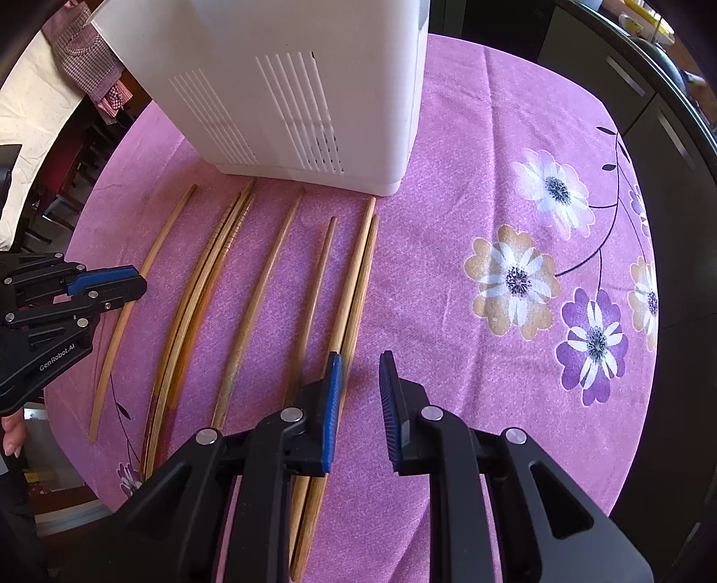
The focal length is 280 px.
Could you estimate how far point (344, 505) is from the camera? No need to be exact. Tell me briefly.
Roughly 0.12 metres.

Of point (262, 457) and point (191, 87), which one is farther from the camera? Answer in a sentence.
Point (191, 87) sits farther back.

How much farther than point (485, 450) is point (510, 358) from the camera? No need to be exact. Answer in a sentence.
It's 0.06 metres deeper.

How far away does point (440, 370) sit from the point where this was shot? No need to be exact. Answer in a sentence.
That's 0.13 metres.

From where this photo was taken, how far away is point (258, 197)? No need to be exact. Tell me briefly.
Close to 0.16 metres.

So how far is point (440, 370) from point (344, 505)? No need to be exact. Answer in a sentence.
I get 0.09 metres.

